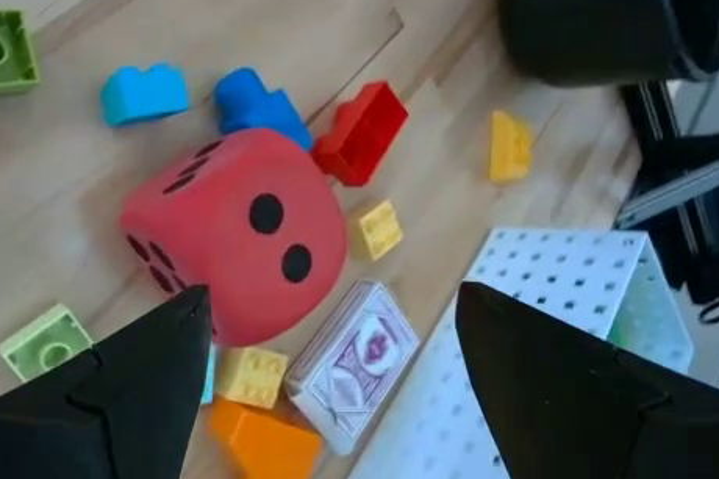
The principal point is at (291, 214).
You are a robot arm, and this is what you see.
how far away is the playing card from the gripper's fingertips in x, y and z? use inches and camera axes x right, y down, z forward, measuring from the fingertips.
(1.2, 3.1, 8.7)
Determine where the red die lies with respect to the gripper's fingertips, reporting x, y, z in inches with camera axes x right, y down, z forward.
(-1.3, -0.2, 4.0)
